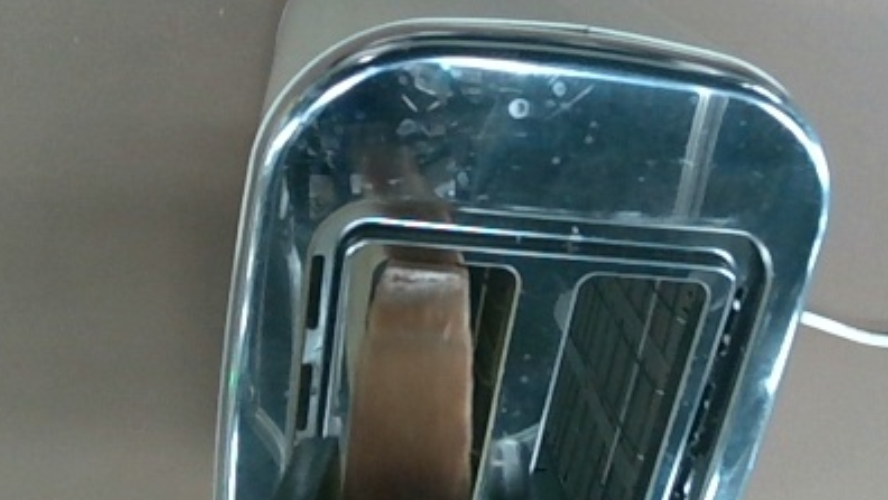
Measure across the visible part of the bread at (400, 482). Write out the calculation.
Real size ≈ 2.0 cm
Opposite edges: (344, 480), (470, 486)
Apparent size = √((470 − 344)² + (486 − 480)²) = 126 px
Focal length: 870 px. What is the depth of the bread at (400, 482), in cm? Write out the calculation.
Distance = focal length × real size / apparent size = 870 × 2.0 / 126 = 13.8 cm
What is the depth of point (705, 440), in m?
0.253
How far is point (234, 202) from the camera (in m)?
0.392
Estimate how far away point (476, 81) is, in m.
0.199
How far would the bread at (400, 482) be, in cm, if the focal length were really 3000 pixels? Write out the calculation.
Distance = focal length × real size / apparent size = 3000 × 2.0 / 126 = 47.6 cm
